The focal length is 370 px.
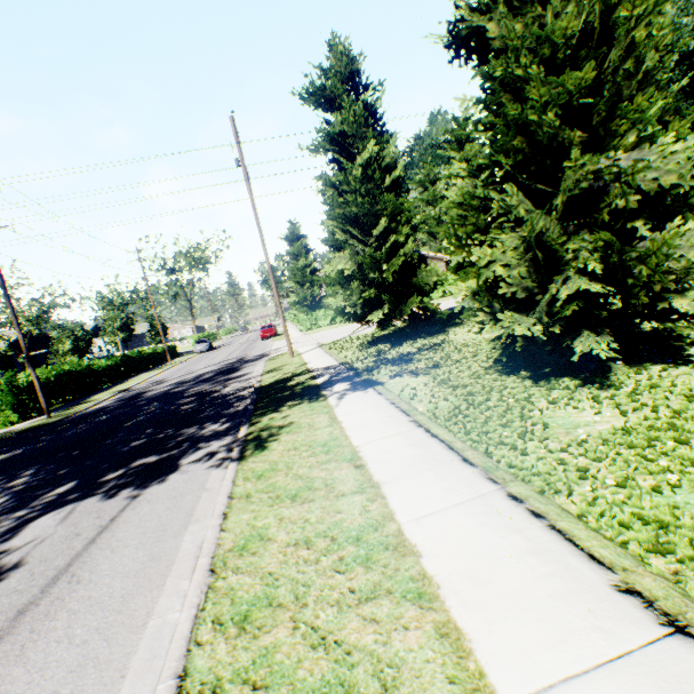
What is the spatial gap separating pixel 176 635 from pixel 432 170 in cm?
8243

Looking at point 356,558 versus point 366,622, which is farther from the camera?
point 356,558

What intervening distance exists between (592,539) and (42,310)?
3476 centimetres

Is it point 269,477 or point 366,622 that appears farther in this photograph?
point 269,477

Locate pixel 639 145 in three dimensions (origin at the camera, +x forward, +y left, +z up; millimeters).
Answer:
(5299, -4276, 2941)

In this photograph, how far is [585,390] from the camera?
20.2 ft

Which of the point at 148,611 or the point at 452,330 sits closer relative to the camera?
the point at 148,611

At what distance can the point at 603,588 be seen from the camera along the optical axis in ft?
8.25

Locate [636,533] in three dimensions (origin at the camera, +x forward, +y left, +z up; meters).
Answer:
(2.98, -2.35, -1.51)

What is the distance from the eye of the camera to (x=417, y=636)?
97.8 inches

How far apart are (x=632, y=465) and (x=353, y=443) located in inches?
143

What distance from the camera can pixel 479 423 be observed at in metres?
5.76

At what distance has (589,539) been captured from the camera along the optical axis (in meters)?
2.94

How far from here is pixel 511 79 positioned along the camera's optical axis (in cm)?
545

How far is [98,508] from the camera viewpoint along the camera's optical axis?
240 inches

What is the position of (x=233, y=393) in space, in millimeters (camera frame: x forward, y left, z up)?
(13410, 4134, -1708)

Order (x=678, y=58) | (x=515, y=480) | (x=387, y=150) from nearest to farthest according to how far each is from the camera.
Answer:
(x=515, y=480) < (x=387, y=150) < (x=678, y=58)

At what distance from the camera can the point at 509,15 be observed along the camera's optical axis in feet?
17.5

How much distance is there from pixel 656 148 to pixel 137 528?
359 inches

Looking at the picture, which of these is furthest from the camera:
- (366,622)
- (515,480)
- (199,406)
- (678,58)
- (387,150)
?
(678,58)

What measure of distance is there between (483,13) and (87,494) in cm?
1082

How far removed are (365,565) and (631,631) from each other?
1879mm

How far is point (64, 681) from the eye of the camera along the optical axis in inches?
115
